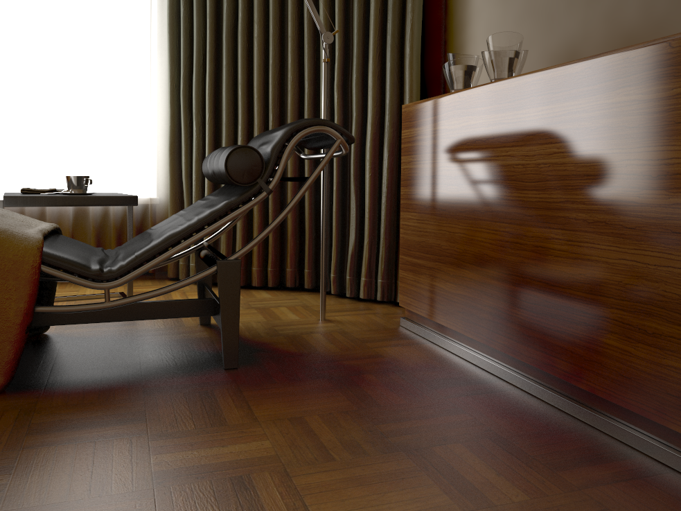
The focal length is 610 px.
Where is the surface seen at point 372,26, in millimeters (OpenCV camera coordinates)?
(154, -1104, 2869)

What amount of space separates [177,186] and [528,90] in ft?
7.70

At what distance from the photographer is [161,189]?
11.7 ft

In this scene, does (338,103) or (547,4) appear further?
(338,103)

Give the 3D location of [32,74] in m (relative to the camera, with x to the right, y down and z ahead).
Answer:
(-1.69, -0.99, 3.26)

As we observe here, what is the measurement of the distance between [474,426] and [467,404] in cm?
15

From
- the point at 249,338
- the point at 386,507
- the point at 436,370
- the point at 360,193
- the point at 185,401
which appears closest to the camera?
the point at 386,507

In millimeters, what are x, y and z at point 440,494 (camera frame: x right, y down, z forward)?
(189, 449, 1199)

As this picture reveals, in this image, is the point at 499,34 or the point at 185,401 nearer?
the point at 185,401

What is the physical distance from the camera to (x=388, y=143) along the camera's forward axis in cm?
288

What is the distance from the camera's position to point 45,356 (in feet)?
6.74

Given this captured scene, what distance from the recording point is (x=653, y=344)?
1327mm

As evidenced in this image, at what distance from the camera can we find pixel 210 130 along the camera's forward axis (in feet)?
10.8

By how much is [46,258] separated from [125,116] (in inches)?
76.5

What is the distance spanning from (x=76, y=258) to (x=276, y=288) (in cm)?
162

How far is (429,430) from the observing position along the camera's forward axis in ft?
4.89

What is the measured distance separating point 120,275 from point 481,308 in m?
1.11

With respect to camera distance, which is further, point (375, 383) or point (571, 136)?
point (375, 383)

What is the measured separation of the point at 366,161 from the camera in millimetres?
2952

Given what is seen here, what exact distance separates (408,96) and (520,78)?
1.16 m

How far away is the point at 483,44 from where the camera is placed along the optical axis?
264 centimetres

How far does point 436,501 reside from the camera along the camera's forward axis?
1.17m

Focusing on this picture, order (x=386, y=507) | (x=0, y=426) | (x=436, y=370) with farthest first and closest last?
(x=436, y=370), (x=0, y=426), (x=386, y=507)
